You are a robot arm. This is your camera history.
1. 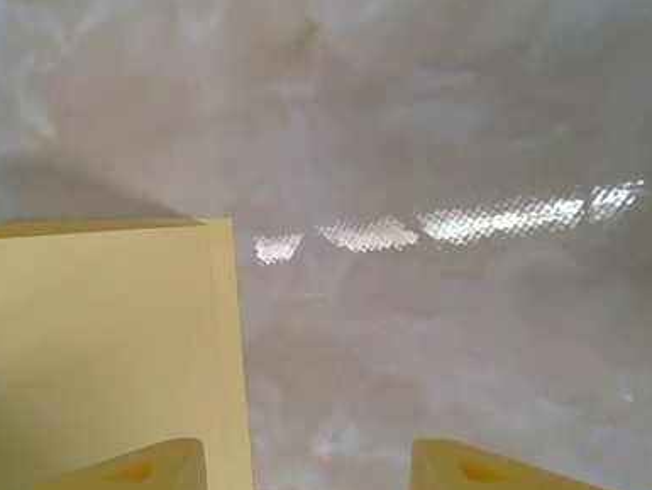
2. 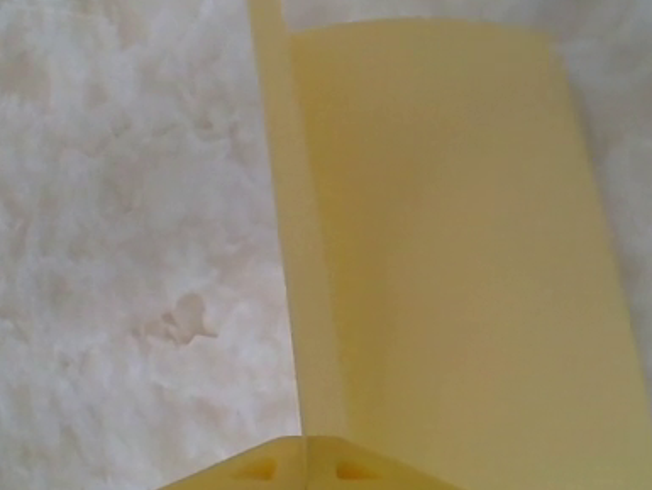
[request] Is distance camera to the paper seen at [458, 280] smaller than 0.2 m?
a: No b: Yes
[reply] a
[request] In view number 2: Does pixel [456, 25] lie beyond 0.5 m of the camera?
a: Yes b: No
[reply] b
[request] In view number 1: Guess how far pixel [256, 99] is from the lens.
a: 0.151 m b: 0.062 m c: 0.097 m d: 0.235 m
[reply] a
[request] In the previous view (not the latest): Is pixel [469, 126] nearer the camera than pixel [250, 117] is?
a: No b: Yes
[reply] b
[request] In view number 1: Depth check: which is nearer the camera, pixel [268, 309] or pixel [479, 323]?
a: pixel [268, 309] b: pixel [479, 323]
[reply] b
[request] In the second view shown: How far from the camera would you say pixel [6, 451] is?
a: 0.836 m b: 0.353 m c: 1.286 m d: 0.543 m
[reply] d
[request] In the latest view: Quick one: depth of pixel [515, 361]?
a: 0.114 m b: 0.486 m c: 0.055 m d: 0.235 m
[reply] d
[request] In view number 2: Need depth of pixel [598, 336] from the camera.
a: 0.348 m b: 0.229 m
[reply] b
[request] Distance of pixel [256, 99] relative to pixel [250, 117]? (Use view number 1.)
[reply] 0.005 m
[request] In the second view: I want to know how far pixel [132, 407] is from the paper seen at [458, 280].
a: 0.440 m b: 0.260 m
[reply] b
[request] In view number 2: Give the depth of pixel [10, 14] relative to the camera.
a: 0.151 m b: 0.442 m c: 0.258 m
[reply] b
